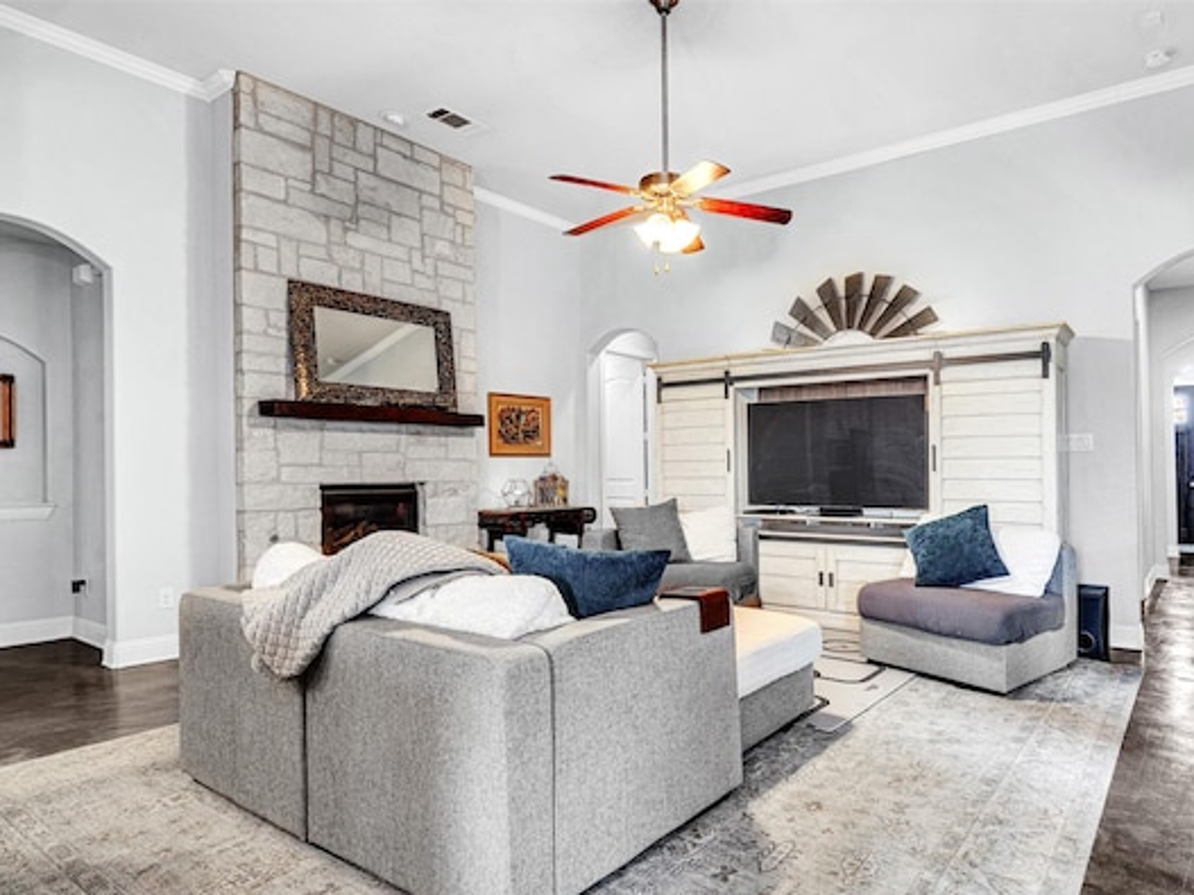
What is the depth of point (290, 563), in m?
2.588
